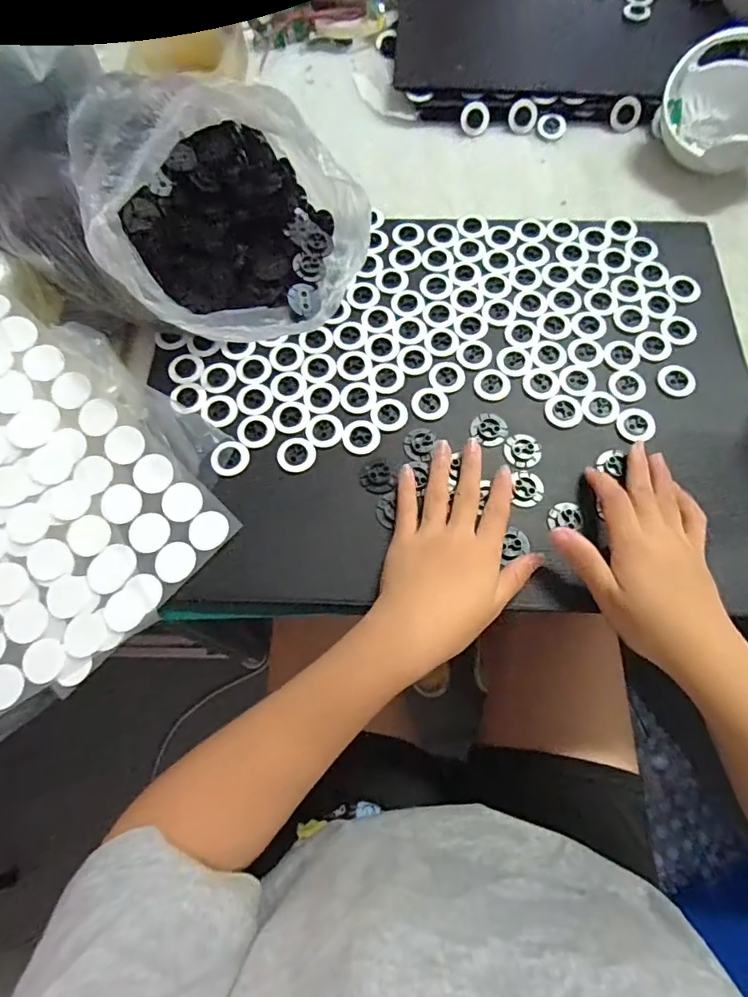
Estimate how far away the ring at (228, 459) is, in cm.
39.5
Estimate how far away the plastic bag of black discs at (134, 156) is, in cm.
39.9
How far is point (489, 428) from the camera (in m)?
0.402
